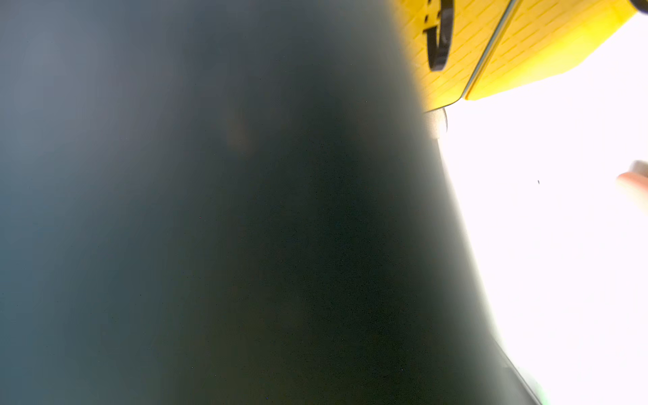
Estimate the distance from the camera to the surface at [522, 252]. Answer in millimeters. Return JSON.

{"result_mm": 261}

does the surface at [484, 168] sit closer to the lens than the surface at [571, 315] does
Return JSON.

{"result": false}

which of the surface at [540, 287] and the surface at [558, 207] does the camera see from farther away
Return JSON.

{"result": "surface at [540, 287]"}

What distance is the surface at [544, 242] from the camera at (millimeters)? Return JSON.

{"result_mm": 218}

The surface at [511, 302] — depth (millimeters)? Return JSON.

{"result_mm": 314}

